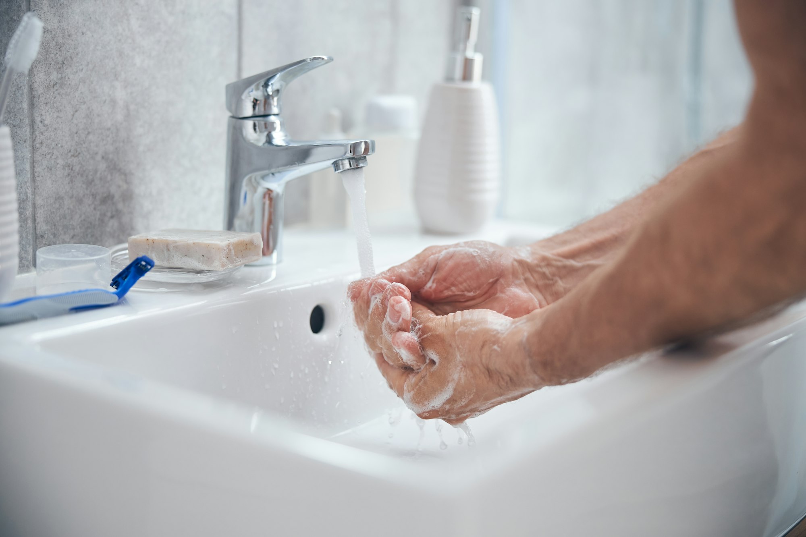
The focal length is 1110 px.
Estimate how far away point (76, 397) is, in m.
0.635
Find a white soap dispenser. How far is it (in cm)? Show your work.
Location: (459, 141)
Edge pixels: (453, 231), (469, 7)
Apparent span = sqrt((469 - 453)**2 + (231 - 7)**2) = 225 px
Actual span ~ 21.8 cm
Distance = focal length * actual span / apparent span = 1110 * 21.8 / 225 = 107.5 cm
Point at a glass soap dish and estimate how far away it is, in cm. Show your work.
Location: (171, 272)
Edge pixels: (111, 260), (229, 276)
Apparent span = sqrt((229 - 111)**2 + (276 - 260)**2) = 119 px
Actual span ~ 8.8 cm
Distance = focal length * actual span / apparent span = 1110 * 8.8 / 119 = 82.1 cm
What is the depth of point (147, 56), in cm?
89.4
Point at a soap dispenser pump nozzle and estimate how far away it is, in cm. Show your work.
Location: (465, 48)
Edge pixels: (463, 81), (468, 6)
Apparent span = sqrt((468 - 463)**2 + (81 - 6)**2) = 75 px
Actual span ~ 7.3 cm
Distance = focal length * actual span / apparent span = 1110 * 7.3 / 75 = 108.0 cm
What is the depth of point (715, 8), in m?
1.244
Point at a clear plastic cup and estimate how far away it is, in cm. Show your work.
Location: (71, 268)
Edge pixels: (36, 271), (109, 264)
Apparent span = sqrt((109 - 36)**2 + (271 - 264)**2) = 73 px
Actual span ~ 5.1 cm
Distance = focal length * actual span / apparent span = 1110 * 5.1 / 73 = 77.5 cm
